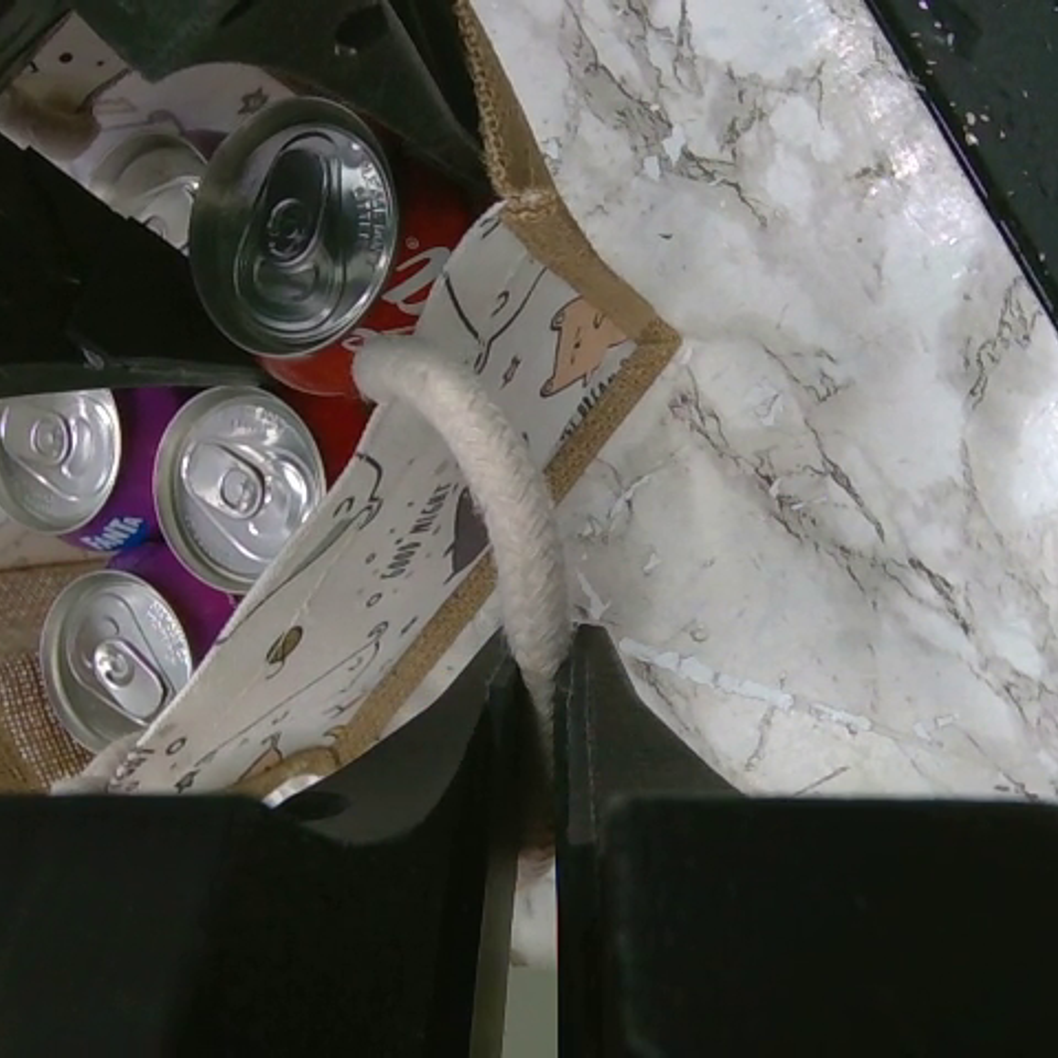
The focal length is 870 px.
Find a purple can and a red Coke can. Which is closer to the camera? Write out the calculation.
Purple can: pixel (65, 457), depth ~ 23.8 cm
Red Coke can: pixel (320, 247), depth ~ 17.7 cm
Depths: 17.7 < 23.8
Closer: red Coke can
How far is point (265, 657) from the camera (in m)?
0.199
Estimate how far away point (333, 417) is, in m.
0.211
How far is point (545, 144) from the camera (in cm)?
31.0
